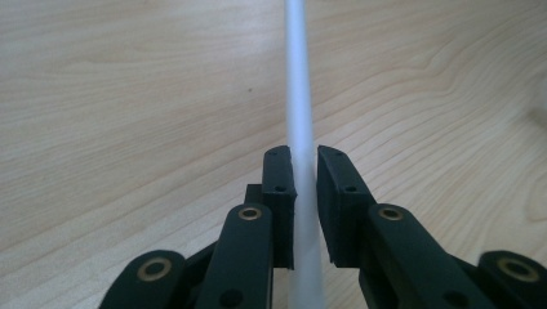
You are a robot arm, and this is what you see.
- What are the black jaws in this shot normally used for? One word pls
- Gripping
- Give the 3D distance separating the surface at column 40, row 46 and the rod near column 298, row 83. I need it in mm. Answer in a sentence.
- The distance separating the surface at column 40, row 46 and the rod near column 298, row 83 is roughly 183 millimetres.
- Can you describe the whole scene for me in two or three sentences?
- A black two-jaw gripper reaches in from the bottom of the frame, with a long, thin white rod running between its fingers. The rod extends up to the top edge of the photo. Behind it is a light surface with a wood-grain pattern.
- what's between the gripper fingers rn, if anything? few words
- A long, thin white rod
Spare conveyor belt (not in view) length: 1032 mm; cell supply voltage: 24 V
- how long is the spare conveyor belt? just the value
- 1032 mm
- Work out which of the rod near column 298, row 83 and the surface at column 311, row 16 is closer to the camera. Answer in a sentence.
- Of the rod near column 298, row 83 and the surface at column 311, row 16, the lower depth value goes to the rod near column 298, row 83.
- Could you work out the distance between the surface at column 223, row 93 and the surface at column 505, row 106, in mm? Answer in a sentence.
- Between the surface at column 223, row 93 and the surface at column 505, row 106, the distance is 213 millimetres.
